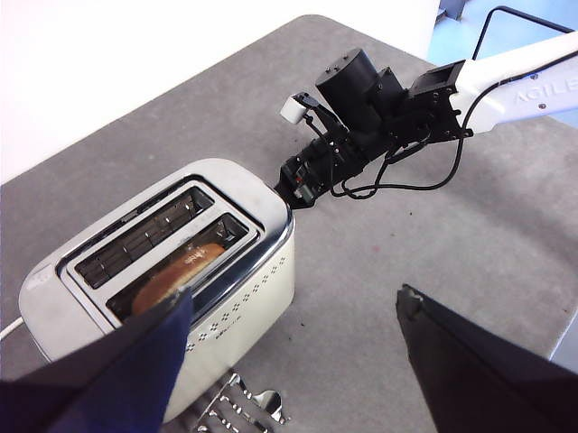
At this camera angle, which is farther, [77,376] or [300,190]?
[300,190]

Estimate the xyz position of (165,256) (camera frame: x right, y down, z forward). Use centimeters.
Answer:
(-12.4, 3.8, 39.1)

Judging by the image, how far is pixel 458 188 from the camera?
67.7 centimetres

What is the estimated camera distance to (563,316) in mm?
538

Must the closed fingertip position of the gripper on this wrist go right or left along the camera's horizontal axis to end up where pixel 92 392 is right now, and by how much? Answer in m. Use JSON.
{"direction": "left", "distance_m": 0.038}

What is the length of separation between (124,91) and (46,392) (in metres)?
0.81

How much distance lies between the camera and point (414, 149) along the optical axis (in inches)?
19.06

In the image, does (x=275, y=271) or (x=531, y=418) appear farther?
(x=275, y=271)

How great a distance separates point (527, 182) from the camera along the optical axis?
0.68 m

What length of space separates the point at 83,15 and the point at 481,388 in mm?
755

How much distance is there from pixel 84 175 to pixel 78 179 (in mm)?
13

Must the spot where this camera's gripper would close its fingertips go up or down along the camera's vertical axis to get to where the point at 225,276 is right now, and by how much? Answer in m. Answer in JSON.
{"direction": "down", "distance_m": 0.028}

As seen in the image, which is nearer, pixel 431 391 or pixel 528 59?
pixel 431 391

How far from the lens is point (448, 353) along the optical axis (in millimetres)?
98

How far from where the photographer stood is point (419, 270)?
23.04 inches

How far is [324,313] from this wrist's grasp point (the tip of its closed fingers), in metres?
0.43

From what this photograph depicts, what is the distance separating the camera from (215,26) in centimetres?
85.9

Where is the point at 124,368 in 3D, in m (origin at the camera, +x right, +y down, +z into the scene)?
(-0.037, 0.032, 0.088)

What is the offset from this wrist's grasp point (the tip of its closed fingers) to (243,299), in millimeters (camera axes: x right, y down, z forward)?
(-51, 54, 265)

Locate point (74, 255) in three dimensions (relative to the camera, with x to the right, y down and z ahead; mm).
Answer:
(-210, 37, 392)

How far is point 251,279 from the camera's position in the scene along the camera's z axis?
387 mm

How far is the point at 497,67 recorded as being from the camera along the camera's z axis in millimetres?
399

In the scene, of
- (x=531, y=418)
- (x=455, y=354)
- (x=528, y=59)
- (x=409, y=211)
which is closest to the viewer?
(x=531, y=418)

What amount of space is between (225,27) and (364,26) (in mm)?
567

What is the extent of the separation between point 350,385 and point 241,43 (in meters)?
0.78

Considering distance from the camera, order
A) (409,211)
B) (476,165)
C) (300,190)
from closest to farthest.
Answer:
(300,190) → (409,211) → (476,165)

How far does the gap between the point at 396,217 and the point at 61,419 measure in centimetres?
60.8
